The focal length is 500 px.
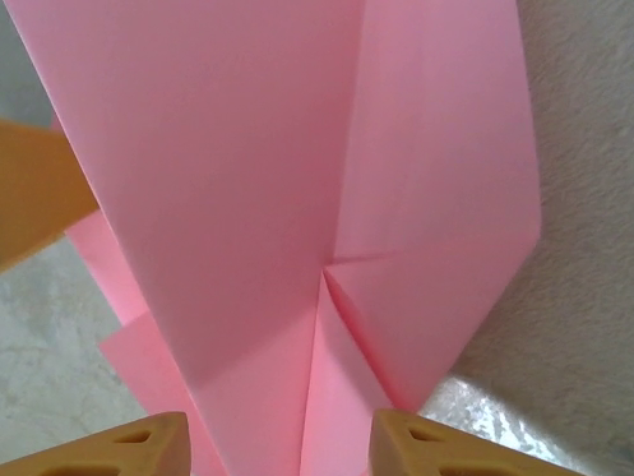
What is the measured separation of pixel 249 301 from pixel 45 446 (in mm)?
191

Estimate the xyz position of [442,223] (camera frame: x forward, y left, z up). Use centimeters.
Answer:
(10.1, -2.4, 0.3)

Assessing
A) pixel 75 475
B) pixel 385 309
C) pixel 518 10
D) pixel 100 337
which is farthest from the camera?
pixel 100 337

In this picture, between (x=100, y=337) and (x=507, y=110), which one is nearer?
(x=507, y=110)

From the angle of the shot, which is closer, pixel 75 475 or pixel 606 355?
pixel 75 475

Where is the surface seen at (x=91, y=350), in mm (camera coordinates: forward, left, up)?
(190, 89, -44)

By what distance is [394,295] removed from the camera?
0.109 m

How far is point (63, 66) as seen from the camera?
85 millimetres

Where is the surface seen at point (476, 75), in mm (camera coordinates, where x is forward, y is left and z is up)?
(94, -29, 29)

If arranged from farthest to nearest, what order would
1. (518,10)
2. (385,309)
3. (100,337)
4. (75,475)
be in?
(100,337), (385,309), (518,10), (75,475)

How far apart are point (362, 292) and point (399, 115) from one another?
0.039 metres

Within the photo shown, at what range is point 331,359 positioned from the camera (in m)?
0.119

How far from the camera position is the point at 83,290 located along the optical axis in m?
0.185

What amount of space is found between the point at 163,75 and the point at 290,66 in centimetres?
2.4

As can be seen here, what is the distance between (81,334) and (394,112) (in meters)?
0.156

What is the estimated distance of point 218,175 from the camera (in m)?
0.100

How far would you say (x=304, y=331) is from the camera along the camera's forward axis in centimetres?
11.9

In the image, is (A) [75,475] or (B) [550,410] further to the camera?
(B) [550,410]

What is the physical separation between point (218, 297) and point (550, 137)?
0.232ft

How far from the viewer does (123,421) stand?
0.186m

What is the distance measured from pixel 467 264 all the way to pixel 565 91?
3.5 cm

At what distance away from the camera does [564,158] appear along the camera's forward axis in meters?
0.089

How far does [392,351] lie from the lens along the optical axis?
0.369ft
